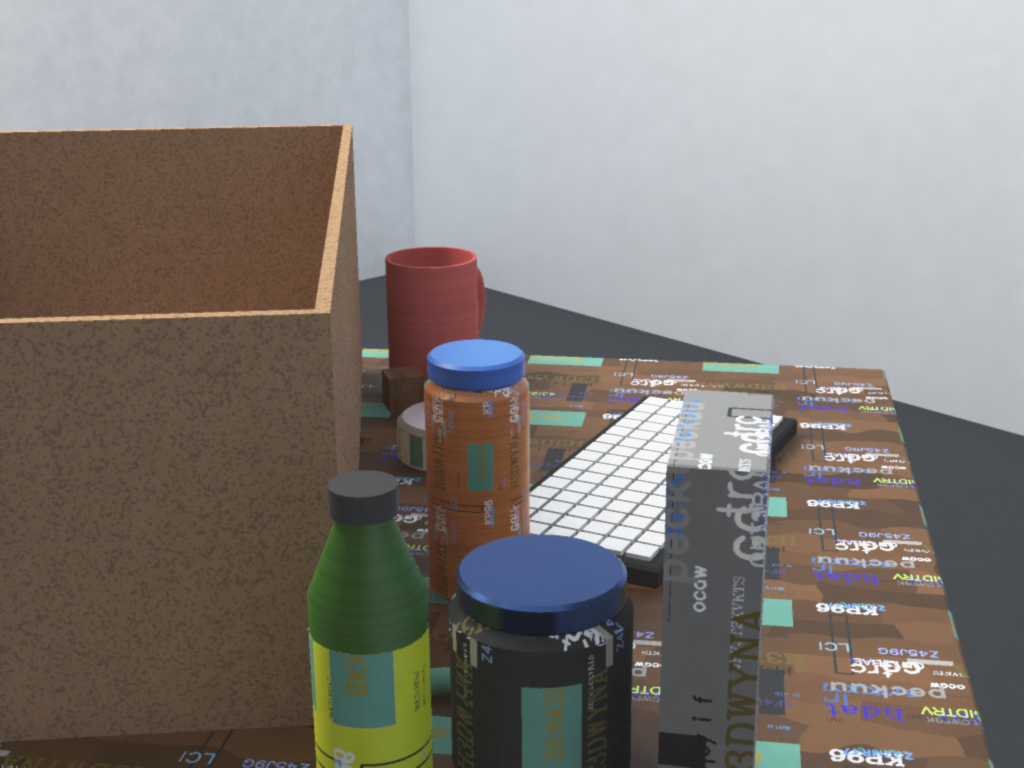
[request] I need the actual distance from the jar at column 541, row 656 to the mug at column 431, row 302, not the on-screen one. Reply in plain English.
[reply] It's about 60.4 cm.
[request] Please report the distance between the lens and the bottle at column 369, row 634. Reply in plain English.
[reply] I'd estimate 61.3 cm.
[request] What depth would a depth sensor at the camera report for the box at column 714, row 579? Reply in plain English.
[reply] Around 58.1 cm.
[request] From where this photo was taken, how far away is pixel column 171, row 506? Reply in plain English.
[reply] That's 70.4 cm.
